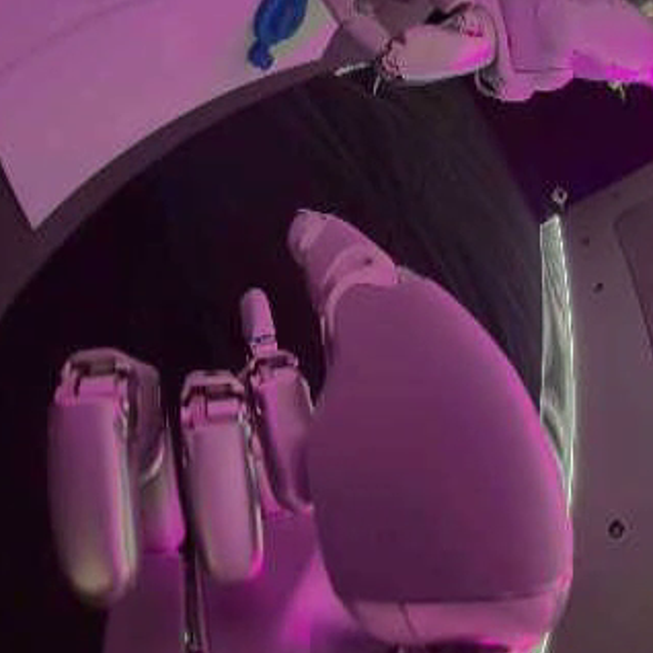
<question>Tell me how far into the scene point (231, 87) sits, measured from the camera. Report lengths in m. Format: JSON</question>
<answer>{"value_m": 0.24}</answer>
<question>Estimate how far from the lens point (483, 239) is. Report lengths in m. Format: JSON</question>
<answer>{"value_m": 1.42}</answer>
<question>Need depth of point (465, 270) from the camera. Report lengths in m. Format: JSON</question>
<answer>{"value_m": 1.22}</answer>
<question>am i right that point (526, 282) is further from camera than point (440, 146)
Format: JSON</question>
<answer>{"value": true}</answer>
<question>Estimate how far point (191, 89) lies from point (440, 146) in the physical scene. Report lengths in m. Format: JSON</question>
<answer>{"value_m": 1.49}</answer>
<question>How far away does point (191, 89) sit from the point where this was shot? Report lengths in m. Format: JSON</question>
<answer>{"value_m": 0.19}</answer>
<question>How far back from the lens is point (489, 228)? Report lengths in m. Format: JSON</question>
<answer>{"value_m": 1.50}</answer>
